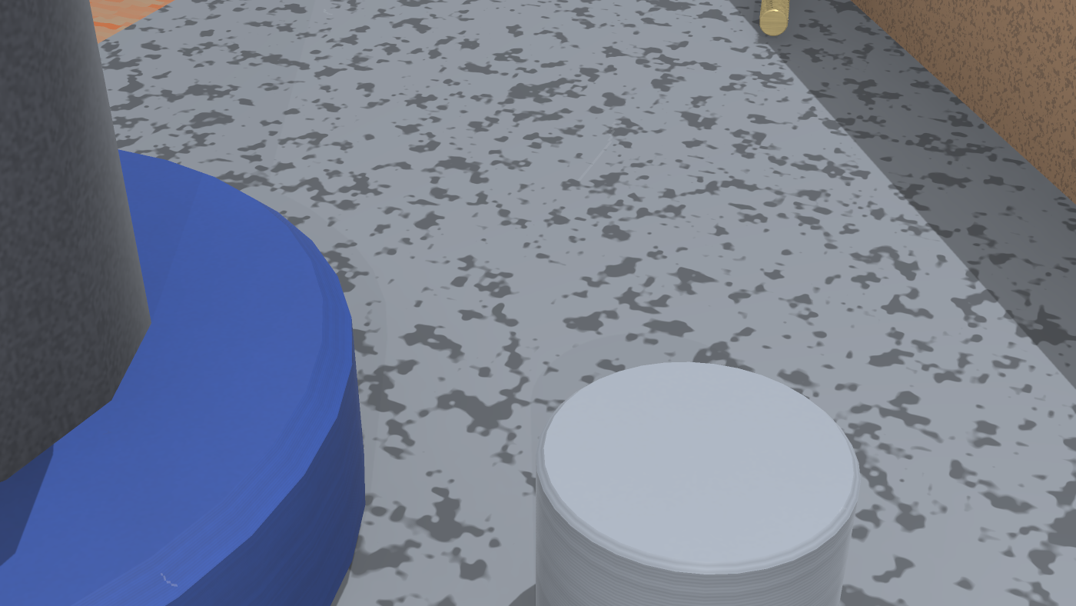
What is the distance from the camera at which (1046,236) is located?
0.931 ft

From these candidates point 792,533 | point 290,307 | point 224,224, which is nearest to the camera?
point 792,533

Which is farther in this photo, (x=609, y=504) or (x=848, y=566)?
(x=848, y=566)

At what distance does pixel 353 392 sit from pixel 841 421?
0.088m

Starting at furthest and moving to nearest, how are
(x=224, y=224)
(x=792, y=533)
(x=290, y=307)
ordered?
(x=224, y=224) > (x=290, y=307) > (x=792, y=533)

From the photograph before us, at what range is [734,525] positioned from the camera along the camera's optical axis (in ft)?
0.519

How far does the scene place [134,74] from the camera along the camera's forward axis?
1.158ft

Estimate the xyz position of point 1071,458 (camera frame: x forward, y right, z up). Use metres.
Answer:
(0.223, 0.089, -0.026)

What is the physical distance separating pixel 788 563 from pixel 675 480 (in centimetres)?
1.8

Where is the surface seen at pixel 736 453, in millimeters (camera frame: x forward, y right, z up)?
(169, 25, -19)

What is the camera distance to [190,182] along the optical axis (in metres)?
0.230

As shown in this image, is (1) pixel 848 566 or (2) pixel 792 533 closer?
(2) pixel 792 533

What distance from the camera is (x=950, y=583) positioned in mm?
199

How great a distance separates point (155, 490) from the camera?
0.164 metres

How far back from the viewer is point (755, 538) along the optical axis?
156 millimetres

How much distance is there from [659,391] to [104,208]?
0.077 metres

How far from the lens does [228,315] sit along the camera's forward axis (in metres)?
0.196

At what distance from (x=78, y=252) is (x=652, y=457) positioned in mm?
76

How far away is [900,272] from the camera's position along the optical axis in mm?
272

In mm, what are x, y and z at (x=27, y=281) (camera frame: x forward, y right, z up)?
(160, -61, 3)

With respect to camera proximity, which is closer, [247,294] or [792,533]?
[792,533]

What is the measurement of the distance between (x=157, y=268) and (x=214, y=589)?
2.55 inches

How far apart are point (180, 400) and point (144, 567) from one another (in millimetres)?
31
